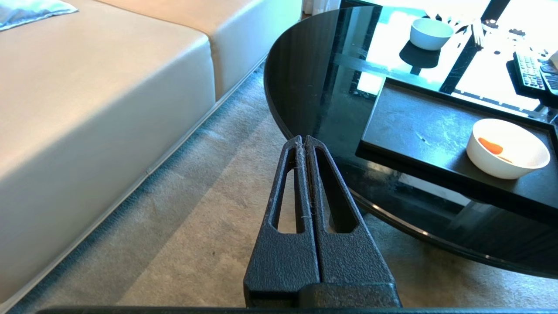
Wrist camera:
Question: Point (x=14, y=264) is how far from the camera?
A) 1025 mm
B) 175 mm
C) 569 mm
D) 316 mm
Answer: C

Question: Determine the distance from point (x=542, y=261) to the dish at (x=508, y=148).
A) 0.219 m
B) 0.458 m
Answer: A

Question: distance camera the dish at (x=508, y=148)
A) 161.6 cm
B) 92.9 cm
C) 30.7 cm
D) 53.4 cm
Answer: D

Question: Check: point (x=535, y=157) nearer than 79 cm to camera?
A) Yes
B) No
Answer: A

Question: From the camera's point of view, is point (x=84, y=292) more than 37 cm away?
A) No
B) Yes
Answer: B

